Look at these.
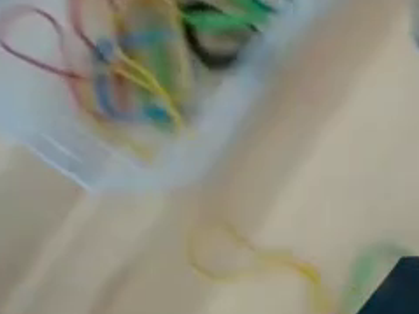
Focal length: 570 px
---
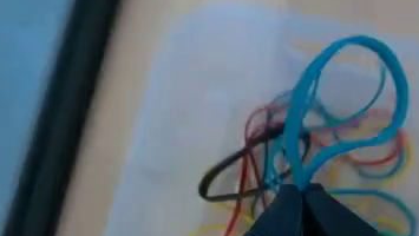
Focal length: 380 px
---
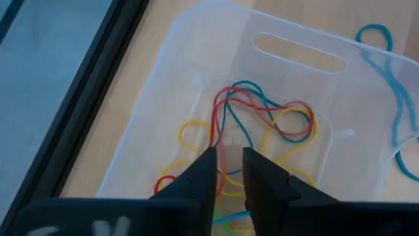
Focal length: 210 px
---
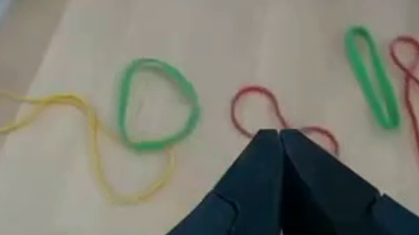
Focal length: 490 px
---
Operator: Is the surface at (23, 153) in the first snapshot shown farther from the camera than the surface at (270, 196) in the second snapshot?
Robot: yes
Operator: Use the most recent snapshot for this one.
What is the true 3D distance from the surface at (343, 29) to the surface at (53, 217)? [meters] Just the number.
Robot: 0.218
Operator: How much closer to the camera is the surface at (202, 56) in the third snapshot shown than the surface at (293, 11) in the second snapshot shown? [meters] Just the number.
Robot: 0.029
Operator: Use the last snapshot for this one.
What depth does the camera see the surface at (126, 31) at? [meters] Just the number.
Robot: 0.333
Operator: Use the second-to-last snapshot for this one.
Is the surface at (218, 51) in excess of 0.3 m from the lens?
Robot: no
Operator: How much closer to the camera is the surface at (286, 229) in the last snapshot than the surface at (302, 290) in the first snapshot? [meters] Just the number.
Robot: 0.204
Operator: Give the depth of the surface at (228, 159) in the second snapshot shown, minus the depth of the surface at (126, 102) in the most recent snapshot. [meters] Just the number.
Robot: -0.097
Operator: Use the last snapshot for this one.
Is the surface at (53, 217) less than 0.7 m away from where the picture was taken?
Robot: yes
